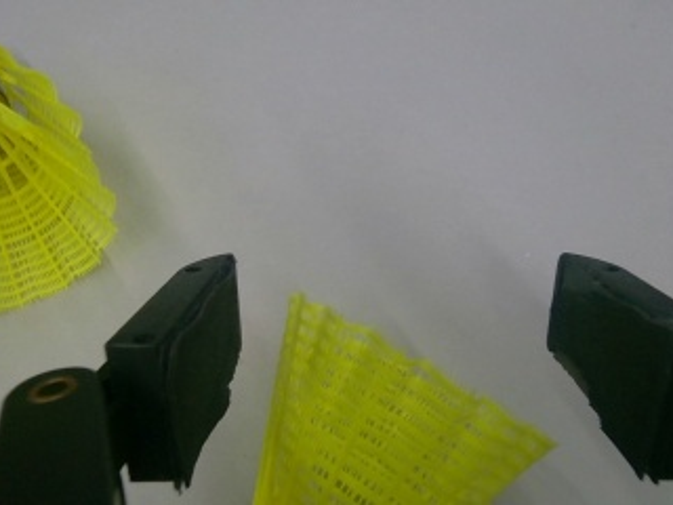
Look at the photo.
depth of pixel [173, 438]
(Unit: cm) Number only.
6.5
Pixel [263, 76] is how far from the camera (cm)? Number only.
18.8
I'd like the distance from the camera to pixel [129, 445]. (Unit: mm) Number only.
65
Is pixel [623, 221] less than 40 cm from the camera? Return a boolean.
true
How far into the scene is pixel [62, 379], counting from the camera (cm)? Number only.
6.5
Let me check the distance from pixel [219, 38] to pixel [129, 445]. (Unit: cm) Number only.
17.9
